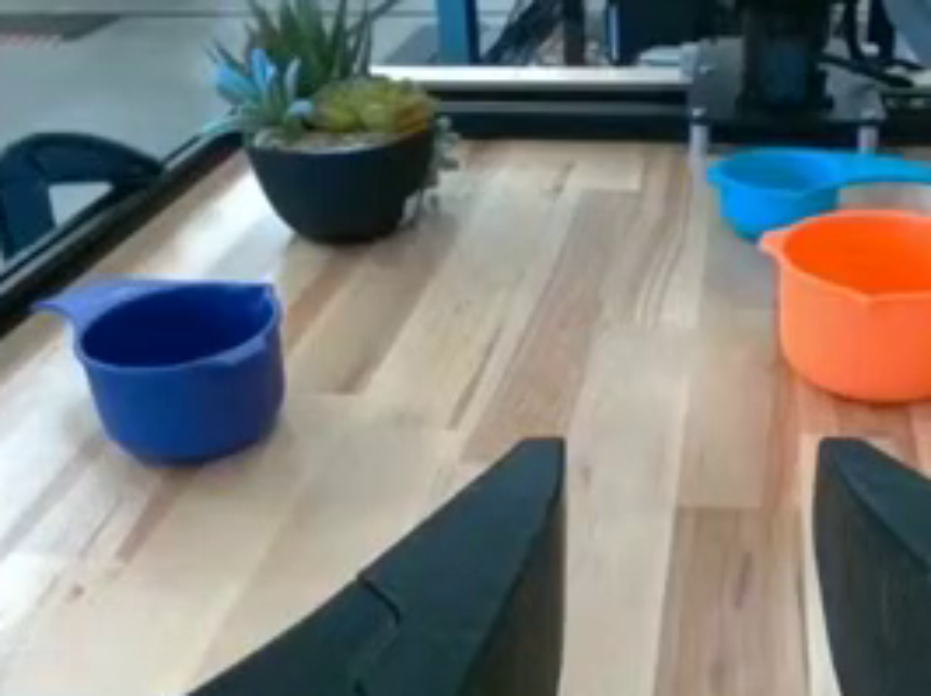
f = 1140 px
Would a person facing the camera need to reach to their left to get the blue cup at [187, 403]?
no

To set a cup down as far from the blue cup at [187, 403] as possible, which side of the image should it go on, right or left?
right

